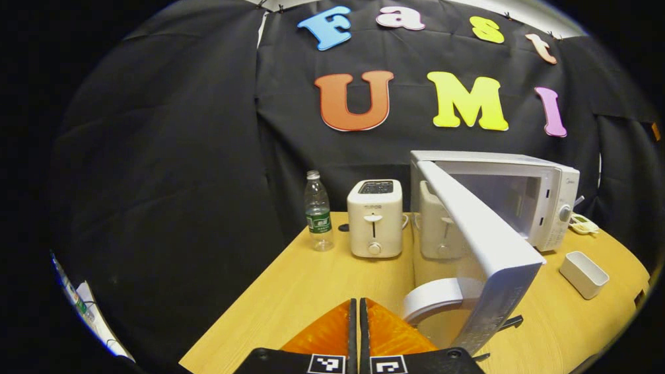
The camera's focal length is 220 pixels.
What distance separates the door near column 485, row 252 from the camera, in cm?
7.6 cm
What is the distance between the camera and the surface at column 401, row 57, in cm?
66.4 cm
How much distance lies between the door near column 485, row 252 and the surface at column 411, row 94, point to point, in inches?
30.8 in
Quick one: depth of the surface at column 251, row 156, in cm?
73.4 cm
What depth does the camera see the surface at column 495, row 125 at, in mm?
626 mm
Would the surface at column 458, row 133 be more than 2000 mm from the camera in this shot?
no
